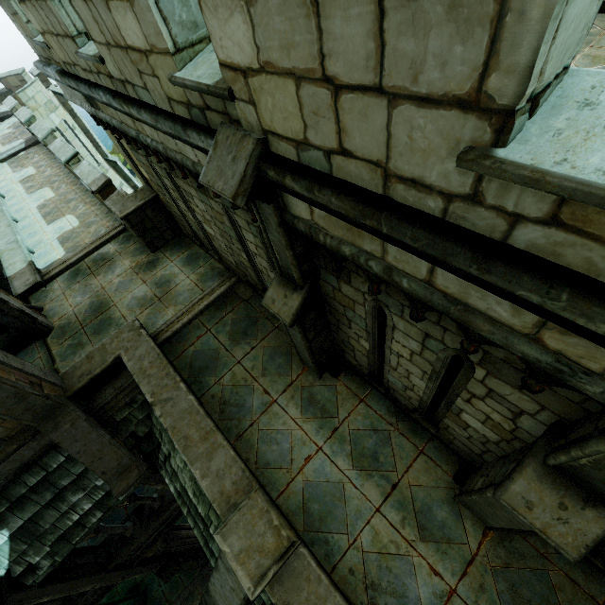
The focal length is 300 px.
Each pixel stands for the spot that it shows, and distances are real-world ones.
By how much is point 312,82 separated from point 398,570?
600cm

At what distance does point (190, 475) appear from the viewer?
248 inches

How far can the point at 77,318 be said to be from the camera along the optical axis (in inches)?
342

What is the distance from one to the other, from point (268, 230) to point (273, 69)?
6.00 ft

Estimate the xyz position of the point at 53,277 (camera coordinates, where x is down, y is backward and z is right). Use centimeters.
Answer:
(-82, -994, -818)

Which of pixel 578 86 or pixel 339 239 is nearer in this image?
pixel 578 86

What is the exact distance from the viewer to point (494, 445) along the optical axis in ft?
12.5

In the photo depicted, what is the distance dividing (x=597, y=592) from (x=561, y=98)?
6.01 metres

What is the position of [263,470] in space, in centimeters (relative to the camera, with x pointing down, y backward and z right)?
(307, -554, -72)

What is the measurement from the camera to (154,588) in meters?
13.1

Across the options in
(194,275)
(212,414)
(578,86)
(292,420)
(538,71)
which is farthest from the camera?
(194,275)

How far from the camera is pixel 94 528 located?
7102 millimetres

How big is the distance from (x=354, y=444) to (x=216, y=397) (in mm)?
3039

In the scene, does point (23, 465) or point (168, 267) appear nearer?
point (23, 465)

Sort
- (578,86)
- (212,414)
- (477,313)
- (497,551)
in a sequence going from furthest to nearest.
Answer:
1. (212,414)
2. (497,551)
3. (477,313)
4. (578,86)

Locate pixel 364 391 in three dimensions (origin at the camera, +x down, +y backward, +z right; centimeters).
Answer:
(177, -599, 123)

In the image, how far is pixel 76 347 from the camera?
8.05 meters

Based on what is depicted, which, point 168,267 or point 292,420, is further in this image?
point 168,267

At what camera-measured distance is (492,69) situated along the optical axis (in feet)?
3.69

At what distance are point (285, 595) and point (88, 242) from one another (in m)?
12.2

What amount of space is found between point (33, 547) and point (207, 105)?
378 inches

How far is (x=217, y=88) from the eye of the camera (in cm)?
244

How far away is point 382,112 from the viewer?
157 centimetres
